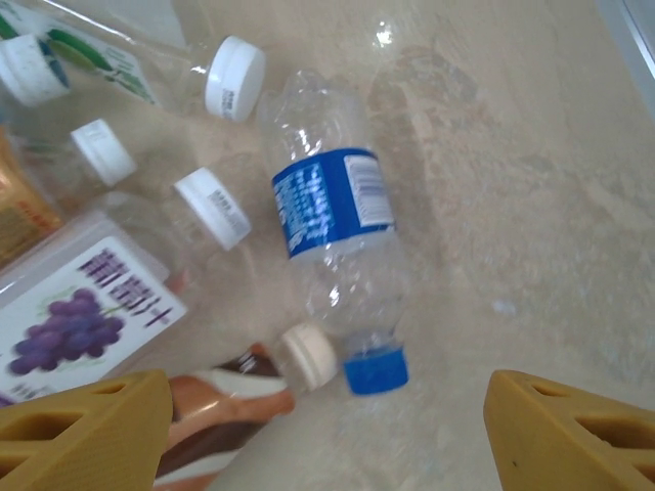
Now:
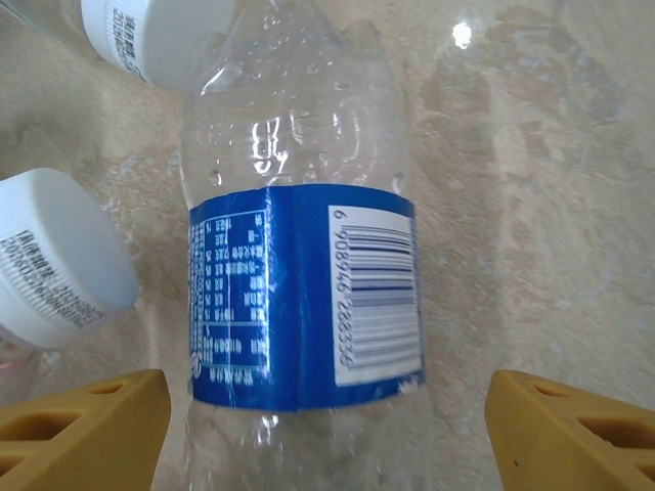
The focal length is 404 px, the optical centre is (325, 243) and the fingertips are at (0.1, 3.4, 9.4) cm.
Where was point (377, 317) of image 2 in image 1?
[372, 199]
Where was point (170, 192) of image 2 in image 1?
[240, 180]
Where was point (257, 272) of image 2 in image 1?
[320, 188]
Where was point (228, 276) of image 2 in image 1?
[307, 194]
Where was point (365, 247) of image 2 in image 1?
[361, 171]
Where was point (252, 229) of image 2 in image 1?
[313, 172]
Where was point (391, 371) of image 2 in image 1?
[382, 220]
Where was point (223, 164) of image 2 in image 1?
[294, 149]
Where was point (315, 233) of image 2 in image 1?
[340, 168]
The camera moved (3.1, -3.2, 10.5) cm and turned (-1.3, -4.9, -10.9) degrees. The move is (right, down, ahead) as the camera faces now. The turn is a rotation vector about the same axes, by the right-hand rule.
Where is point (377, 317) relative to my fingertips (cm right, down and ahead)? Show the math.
In image 1: (372, 199)
Lens distortion: small
Without the rotation = (372, 199) rotated by (1.3, 4.9, 10.9) degrees = (416, 202)
Parallax in y = 202 - 317 = -115 px
Pixels from centre = 202 - 243 = -41 px
Depth = (focal length * move down - pixels from centre * move ahead) / parallax = (404 * (-3.2) - (-41) * 10.5) / (-115) = (-1292.8 - (-430.5)) / (-115) = -862.3 / (-115) = 7.5 cm
Right of the camera = (x - centre x) * depth / focal length = (377 - 325) * 7.5 / 404 = 1.0 cm
Down from the camera = (y - centre y) * depth / focal length = (317 - 243) * 7.5 / 404 = 1.4 cm
From the fingertips = (right, down, depth) - fingertips = (1.0, 1.4, 7.5) - (0.1, 3.4, 9.4) = (0.9, -2.0, -1.9) cm
Between the fingers? no
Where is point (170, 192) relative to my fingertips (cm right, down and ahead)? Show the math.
In image 1: (240, 180)
Lens distortion: small
Without the rotation = (240, 180) rotated by (1.3, 4.9, 10.9) degrees = (289, 160)
Parallax in x = 289 - 170 = 119 px
Pixels from centre = 289 - 325 = -36 px
Depth = (focal length * move right - pixels from centre * move ahead) / parallax = (404 * 3.1 - (-36) * 10.5) / 119 = (1252.4 - (-378)) / 119 = 1630.4 / 119 = 13.7 cm
Right of the camera = (x - centre x) * depth / focal length = (170 - 325) * 13.7 / 404 = -5.3 cm
Down from the camera = (y - centre y) * depth / focal length = (192 - 243) * 13.7 / 404 = -1.7 cm
From the fingertips = (right, down, depth) - fingertips = (-5.3, -1.7, 13.7) - (0.1, 3.4, 9.4) = (-5.4, -5.1, 4.3) cm
Between the fingers? no
